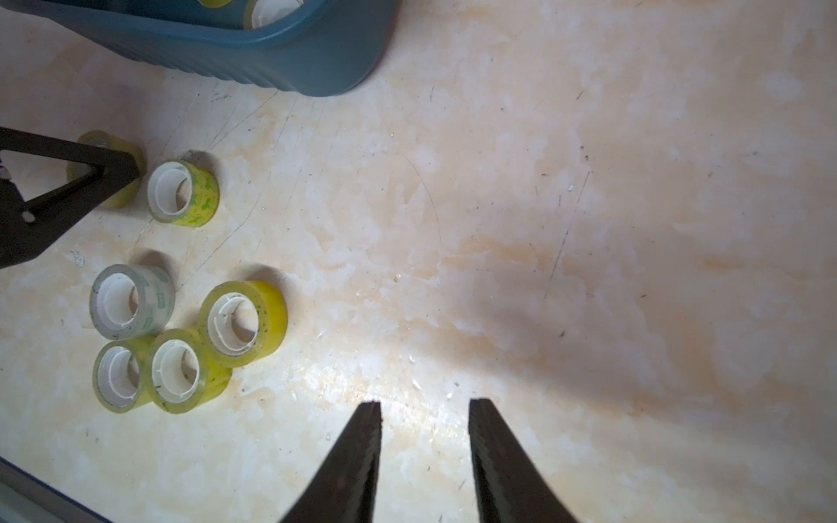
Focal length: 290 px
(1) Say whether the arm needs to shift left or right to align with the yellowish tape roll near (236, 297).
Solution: left
